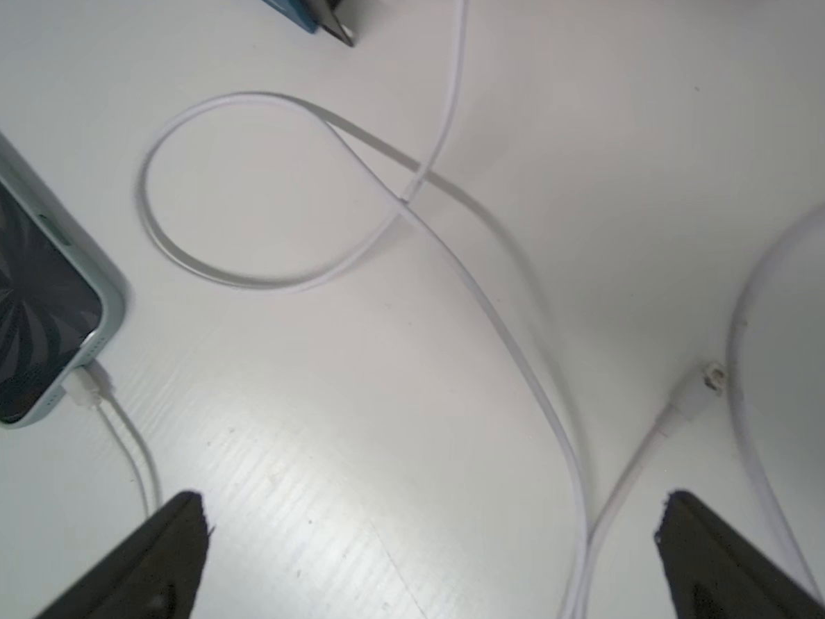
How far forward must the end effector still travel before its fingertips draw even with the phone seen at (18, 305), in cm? about 11.7 centimetres
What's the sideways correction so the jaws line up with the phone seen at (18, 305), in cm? 19.1 centimetres to the left
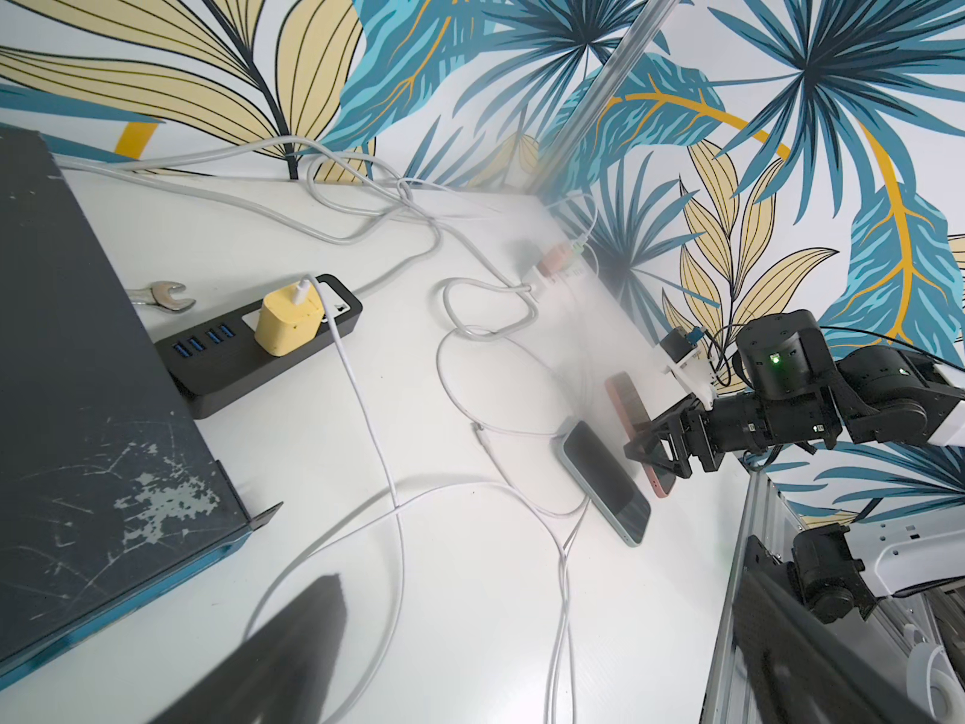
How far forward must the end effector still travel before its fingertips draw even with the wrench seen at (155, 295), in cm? about 23.6 centimetres
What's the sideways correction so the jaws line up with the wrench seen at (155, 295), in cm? 29.4 centimetres to the left
